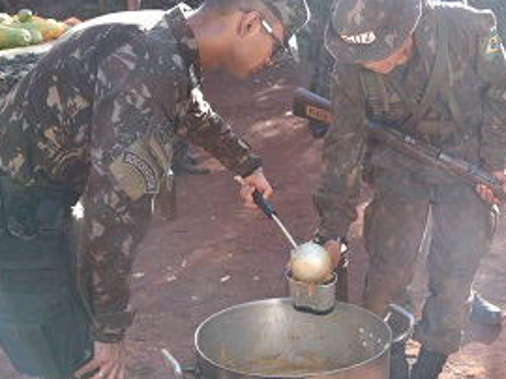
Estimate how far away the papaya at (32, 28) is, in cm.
743.9
